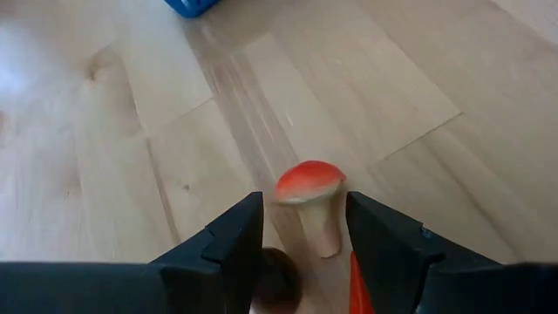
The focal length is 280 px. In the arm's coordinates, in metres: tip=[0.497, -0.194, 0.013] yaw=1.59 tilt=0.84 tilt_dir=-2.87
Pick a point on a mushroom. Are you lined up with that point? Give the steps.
Mushroom: at (310, 181)
Spot straight below the gripper: (307, 209)
Offset right in the picture ≈ 0.003 m
Offset up in the picture ≈ 0.009 m
Picture right, in the arm's axes = (cos(yaw), sin(yaw)) = (cos(1.59), sin(1.59)) = (-0.019, 1.000)
Picture up, in the arm's axes = (-sin(yaw), cos(yaw)) = (-1.000, -0.019)
Move = offset right · picture right + offset up · picture up = 0.003 · (-0.019, 1.000) + 0.009 · (-1.000, -0.019) = (-0.009, 0.003) m
Target = tip + move = (0.497, -0.194) + (-0.009, 0.003) = (0.488, -0.191) m
Distance to move = √((-0.009)² + 0.003²) = 0.009 m
Lined up (within 0.02 m)? 0.009 < 0.02, so yes
